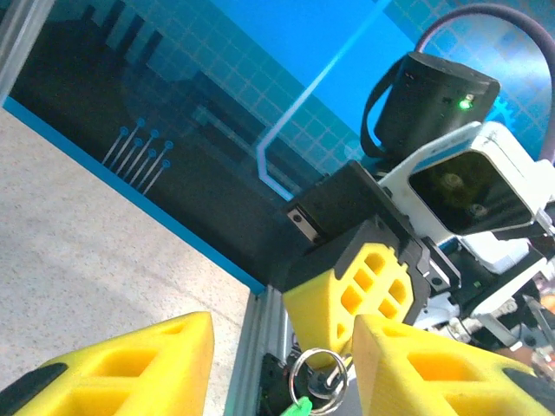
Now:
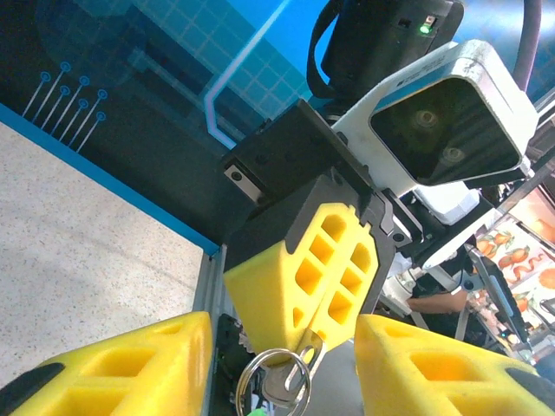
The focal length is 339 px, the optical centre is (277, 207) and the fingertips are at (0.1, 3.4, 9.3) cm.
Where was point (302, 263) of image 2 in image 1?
[347, 289]
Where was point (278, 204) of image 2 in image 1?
[330, 242]
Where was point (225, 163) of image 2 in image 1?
[289, 207]
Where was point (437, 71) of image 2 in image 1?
[461, 144]
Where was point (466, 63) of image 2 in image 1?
[481, 140]
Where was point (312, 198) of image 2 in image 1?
[358, 238]
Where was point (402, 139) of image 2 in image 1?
[440, 195]
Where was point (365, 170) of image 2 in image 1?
[406, 219]
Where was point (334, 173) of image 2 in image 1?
[378, 220]
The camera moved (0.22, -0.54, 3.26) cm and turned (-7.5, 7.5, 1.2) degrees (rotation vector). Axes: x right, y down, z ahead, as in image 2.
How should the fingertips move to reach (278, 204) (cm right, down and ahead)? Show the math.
Match in image 1: (330, 242)
Lens distortion: small
With the camera's turn undone = (330, 242) rotated by (7.5, -7.5, -1.2) degrees = (285, 197)
Disparity in x = 285 - 278 = 7 px, too small to triangulate
Estimated depth ~ 14.4 cm
Right of the camera = (x - centre x) * depth / focal length = (278 - 277) * 14.4 / 339 = 0.0 cm
Down from the camera = (y - centre y) * depth / focal length = (204 - 207) * 14.4 / 339 = -0.1 cm
From the fingertips = (right, down, depth) - fingertips = (0.0, -0.1, 14.4) - (0.1, 3.4, 9.3) = (-0.1, -3.5, 5.1) cm
Would closing now pinch that exact spot? no
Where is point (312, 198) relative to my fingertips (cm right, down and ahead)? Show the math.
Match in image 1: (358, 238)
Lens distortion: small
With the camera's turn undone = (358, 238) rotated by (7.5, -7.5, -1.2) degrees = (312, 192)
Disparity in y = 192 - 198 = -6 px, too small to triangulate
Estimated depth ~ 12.8 cm
Right of the camera = (x - centre x) * depth / focal length = (312 - 277) * 12.8 / 339 = 1.3 cm
Down from the camera = (y - centre y) * depth / focal length = (198 - 207) * 12.8 / 339 = -0.3 cm
From the fingertips = (right, down, depth) - fingertips = (1.3, -0.3, 12.8) - (0.1, 3.4, 9.3) = (1.2, -3.7, 3.5) cm
Would closing now pinch that exact spot? no
